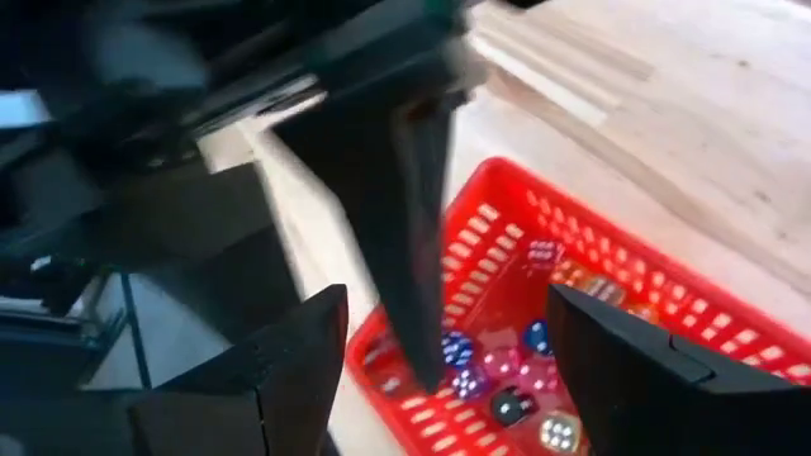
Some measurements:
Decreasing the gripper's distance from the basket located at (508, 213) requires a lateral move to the right.
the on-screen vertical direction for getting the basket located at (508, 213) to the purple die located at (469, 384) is down
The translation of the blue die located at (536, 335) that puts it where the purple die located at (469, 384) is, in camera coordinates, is 2.9 centimetres to the left, 2.6 centimetres down and 1.1 centimetres forward.
